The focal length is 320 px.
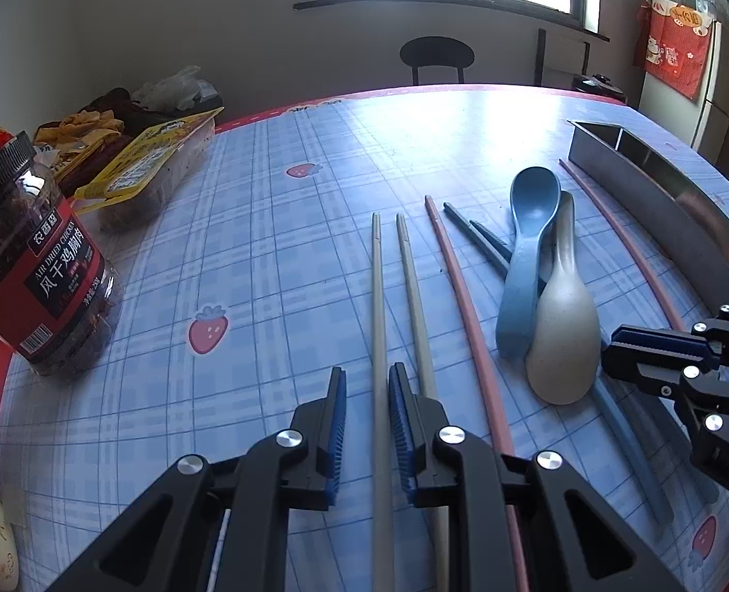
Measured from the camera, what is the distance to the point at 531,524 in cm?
5.2

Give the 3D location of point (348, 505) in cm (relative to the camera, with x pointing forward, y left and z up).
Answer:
(9.8, 0.6, -7.6)

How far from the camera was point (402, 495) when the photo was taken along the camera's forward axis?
9.9 cm

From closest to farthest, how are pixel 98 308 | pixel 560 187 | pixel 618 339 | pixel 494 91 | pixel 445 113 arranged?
pixel 618 339
pixel 98 308
pixel 560 187
pixel 445 113
pixel 494 91

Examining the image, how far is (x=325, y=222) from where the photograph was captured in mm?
200

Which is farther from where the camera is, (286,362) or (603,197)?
(603,197)

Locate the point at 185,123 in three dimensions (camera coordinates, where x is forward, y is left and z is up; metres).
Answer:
(0.294, 0.211, 0.204)

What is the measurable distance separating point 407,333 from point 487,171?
166mm

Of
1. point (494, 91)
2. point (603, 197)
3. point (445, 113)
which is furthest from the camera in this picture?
point (494, 91)

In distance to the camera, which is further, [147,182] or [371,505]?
[147,182]

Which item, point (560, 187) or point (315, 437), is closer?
point (315, 437)

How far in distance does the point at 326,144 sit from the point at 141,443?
28.2 cm

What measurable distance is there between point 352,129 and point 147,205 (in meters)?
0.214

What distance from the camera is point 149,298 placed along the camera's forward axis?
0.173 metres

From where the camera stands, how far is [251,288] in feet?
0.557

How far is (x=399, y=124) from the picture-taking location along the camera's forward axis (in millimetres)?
304

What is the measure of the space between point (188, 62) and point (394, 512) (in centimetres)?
120.8

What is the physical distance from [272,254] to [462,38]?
1.285 metres

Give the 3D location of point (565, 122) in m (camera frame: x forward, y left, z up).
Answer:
(0.318, -0.266, 0.231)

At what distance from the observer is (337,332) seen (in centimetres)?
14.7

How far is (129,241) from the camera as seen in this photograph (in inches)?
8.65

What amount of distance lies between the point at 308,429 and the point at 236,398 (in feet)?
0.193

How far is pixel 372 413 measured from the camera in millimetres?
121
